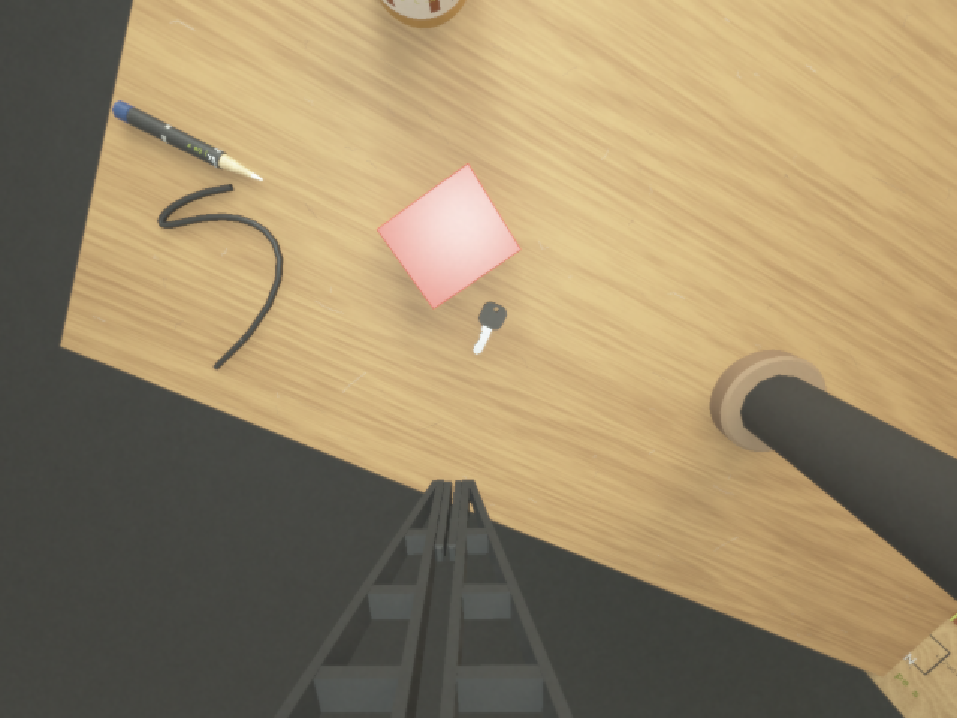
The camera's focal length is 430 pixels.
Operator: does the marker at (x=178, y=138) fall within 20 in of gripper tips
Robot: yes
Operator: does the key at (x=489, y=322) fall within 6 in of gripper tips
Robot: no
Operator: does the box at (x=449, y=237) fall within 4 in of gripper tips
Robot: no
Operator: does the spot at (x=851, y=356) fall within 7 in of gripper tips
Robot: no
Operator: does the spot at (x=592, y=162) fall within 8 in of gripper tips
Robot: no
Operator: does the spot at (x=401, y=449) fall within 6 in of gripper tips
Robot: no
